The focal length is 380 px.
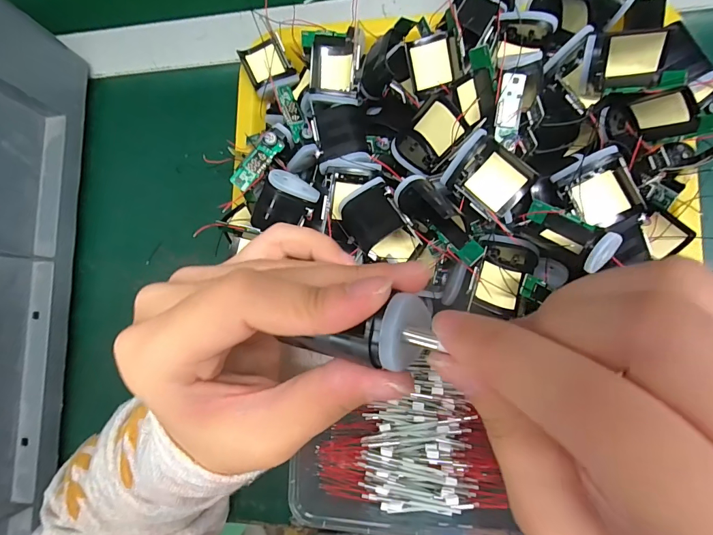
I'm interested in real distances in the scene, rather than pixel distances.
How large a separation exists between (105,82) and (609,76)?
42.8 centimetres

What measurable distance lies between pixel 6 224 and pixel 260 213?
0.721ft

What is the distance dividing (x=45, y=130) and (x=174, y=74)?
0.12m

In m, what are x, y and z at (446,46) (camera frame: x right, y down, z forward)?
(0.058, -0.143, 0.249)

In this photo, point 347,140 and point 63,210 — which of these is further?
point 63,210

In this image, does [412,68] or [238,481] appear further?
[412,68]

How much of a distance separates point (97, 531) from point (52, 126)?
0.32 meters

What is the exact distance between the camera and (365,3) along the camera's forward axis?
34.0cm

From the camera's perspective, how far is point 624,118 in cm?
23.9

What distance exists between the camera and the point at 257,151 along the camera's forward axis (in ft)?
0.85

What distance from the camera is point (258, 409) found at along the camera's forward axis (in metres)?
0.12

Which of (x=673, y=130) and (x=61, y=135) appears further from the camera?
(x=61, y=135)

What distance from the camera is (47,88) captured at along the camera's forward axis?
325mm

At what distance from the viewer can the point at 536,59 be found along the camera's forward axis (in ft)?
0.72

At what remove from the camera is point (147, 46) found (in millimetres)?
371

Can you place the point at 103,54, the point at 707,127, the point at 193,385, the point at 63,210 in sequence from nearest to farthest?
the point at 193,385 < the point at 707,127 < the point at 63,210 < the point at 103,54

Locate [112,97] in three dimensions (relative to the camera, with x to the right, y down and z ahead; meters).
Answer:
(-0.239, -0.167, 0.377)

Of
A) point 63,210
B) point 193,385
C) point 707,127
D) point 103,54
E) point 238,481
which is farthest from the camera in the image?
point 103,54

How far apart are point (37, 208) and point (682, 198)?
499 mm

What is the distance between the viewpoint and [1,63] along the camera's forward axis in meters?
0.29

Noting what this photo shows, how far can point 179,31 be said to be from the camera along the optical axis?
1.214 ft

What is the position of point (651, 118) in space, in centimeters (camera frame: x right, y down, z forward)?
(18.1, -9.1, 23.6)

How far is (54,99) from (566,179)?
1.332ft
